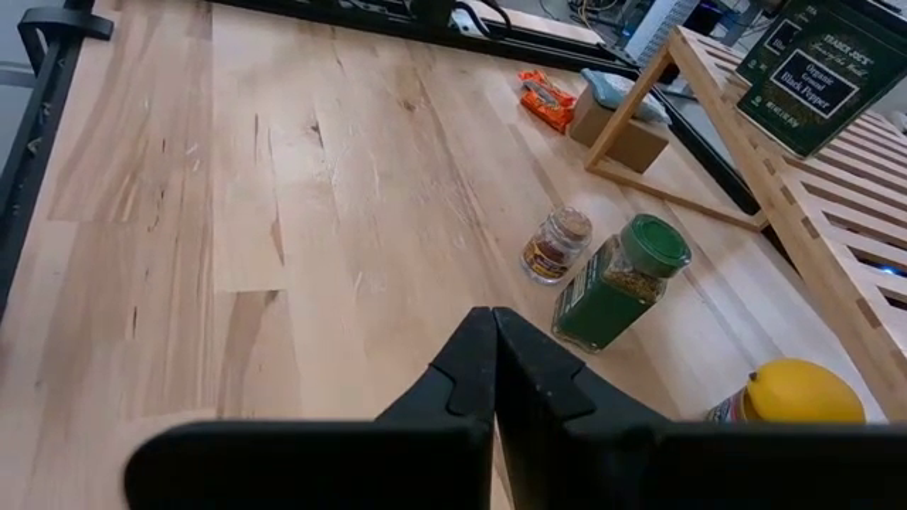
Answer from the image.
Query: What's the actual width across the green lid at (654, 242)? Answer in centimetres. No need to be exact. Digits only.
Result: 4
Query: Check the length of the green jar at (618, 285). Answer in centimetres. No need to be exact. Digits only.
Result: 11
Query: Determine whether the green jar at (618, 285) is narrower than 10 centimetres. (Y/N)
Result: Y.
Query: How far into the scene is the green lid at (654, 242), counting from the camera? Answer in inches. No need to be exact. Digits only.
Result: 11
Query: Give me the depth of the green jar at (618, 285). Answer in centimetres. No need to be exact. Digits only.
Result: 30
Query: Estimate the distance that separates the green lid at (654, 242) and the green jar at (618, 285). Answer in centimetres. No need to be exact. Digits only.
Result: 4
